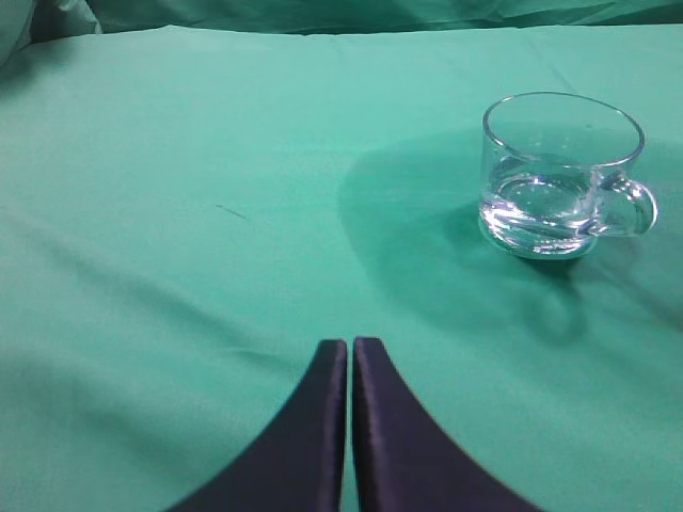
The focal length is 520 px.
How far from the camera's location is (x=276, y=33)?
65.8 centimetres

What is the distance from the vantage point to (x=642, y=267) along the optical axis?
12.43 inches

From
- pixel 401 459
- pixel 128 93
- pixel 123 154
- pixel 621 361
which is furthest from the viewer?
pixel 128 93

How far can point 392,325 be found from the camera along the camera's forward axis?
0.293 meters

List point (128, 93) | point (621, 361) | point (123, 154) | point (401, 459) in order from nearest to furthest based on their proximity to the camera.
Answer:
point (401, 459), point (621, 361), point (123, 154), point (128, 93)

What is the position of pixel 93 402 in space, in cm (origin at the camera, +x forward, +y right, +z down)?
(26.5, -12.4, 8.2)

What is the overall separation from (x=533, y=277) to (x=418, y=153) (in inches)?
6.15

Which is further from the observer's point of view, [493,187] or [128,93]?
[128,93]

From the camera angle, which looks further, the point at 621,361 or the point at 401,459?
the point at 621,361

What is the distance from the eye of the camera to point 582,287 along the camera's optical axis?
306mm

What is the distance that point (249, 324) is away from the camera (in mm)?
296

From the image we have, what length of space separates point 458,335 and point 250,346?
0.113 meters

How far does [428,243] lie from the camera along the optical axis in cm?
34.5

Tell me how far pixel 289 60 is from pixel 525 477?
47.8 centimetres

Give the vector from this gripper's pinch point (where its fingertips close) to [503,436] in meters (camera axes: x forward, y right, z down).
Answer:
(0.119, 0.070, 0.054)

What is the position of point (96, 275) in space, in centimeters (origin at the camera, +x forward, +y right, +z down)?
(33.2, -15.4, 2.3)

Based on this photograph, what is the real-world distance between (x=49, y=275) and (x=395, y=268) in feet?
0.715

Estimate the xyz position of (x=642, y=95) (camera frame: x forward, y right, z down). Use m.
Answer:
(0.482, 0.274, -0.130)

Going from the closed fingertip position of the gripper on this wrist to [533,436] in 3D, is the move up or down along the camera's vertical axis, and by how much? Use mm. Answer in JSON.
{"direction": "down", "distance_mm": 54}

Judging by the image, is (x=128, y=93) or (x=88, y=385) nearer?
(x=88, y=385)

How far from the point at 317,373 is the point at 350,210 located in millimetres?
282

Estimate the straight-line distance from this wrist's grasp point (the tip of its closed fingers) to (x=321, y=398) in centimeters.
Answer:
3.2

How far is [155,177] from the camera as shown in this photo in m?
0.414

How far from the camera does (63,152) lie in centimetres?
44.6

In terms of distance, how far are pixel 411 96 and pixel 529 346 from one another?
298 mm

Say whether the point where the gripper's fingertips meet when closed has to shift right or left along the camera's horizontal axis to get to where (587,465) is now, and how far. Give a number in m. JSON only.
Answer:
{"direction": "right", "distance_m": 0.103}

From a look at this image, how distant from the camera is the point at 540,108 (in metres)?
0.337
